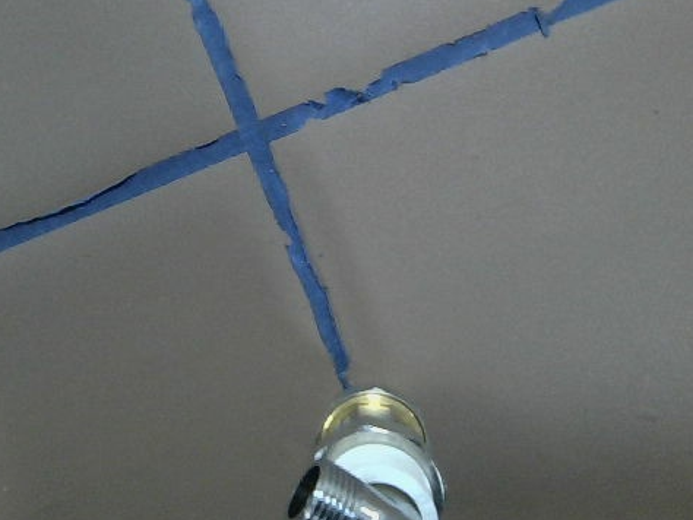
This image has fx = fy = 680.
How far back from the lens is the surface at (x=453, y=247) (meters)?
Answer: ~0.279 m
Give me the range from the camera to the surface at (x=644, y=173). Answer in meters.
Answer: ~0.277 m
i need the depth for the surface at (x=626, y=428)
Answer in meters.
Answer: ~0.282 m
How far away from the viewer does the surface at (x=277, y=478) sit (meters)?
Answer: ~0.284 m
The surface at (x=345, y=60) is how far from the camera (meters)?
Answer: ~0.275 m
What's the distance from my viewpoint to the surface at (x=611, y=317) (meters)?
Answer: ~0.280 m
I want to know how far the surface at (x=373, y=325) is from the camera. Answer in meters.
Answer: ~0.281 m
